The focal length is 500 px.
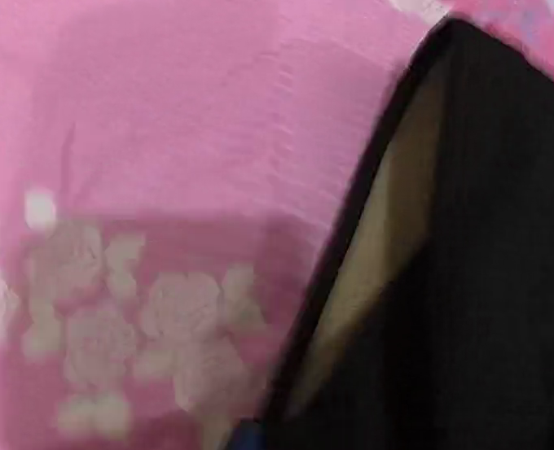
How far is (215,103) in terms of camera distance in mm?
183

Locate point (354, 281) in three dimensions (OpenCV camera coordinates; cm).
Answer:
(2.4, 1.7, 15.3)

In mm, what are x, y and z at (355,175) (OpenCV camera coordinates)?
(27, -17, 176)

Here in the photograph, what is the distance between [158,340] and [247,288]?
3.1 cm

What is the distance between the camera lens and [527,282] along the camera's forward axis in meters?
0.123

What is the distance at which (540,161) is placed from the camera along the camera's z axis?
141mm

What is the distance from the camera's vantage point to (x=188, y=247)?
0.154 metres

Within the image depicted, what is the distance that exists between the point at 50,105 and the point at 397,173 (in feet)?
0.430

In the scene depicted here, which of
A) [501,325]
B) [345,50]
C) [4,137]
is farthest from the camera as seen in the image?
[345,50]

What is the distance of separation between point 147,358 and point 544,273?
0.114 meters

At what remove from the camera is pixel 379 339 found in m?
0.134

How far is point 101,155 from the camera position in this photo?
165 millimetres

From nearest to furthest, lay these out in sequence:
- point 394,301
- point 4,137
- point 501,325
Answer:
point 501,325
point 394,301
point 4,137

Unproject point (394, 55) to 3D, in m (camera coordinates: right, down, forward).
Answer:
(0.049, -0.078, 0.217)

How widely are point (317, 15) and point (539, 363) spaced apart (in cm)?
17.9

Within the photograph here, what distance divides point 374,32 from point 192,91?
0.306 ft

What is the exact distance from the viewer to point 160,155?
0.553 feet

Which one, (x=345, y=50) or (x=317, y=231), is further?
(x=345, y=50)

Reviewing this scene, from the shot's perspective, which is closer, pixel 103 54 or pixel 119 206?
pixel 119 206

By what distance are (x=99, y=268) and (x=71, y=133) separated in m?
0.054

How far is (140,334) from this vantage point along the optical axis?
13.8 cm

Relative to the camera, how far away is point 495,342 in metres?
0.114

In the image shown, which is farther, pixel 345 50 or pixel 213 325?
pixel 345 50
